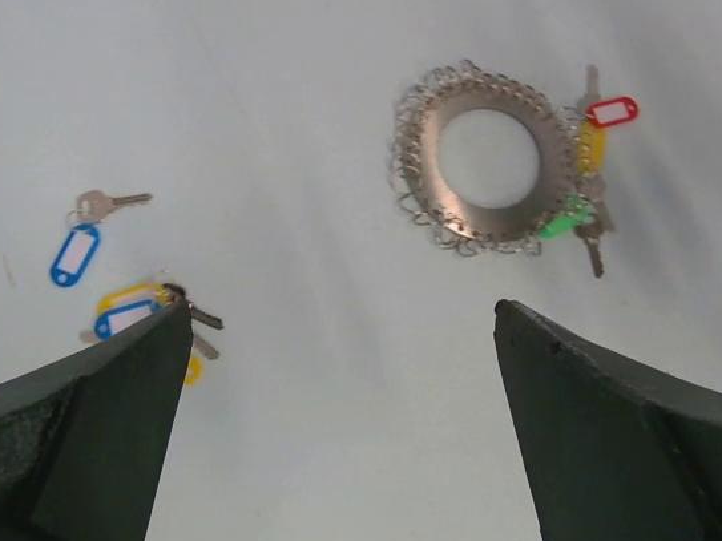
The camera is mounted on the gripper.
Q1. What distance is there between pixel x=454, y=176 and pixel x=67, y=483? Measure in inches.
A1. about 14.4 in

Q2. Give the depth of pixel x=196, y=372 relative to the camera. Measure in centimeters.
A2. about 36.5 cm

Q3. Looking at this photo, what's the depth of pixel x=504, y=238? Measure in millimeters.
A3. about 402 mm

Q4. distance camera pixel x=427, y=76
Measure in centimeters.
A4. about 42.3 cm

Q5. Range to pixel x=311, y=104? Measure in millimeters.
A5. about 409 mm

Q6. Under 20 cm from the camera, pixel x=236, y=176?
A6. no

